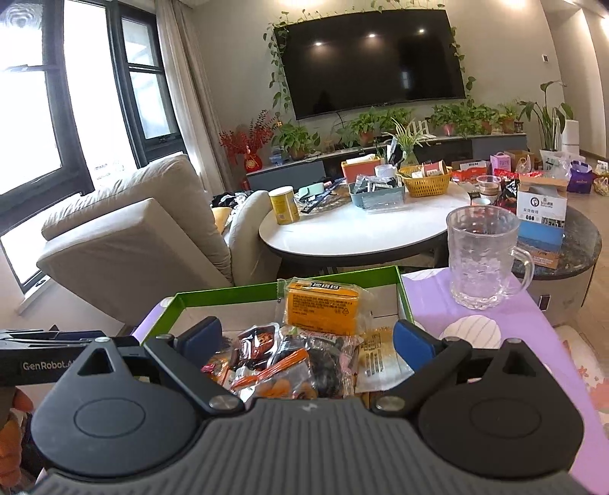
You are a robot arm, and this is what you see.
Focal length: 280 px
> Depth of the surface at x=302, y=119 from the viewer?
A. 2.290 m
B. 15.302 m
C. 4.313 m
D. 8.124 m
A
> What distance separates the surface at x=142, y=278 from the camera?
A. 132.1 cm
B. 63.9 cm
B
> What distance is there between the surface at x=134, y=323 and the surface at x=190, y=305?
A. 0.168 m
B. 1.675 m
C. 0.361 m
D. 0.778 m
D
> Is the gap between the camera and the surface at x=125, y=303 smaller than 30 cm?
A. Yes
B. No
B
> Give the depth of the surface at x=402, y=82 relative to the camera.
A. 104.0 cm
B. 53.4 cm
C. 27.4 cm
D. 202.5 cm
D
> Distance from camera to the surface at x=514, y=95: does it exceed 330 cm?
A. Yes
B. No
B
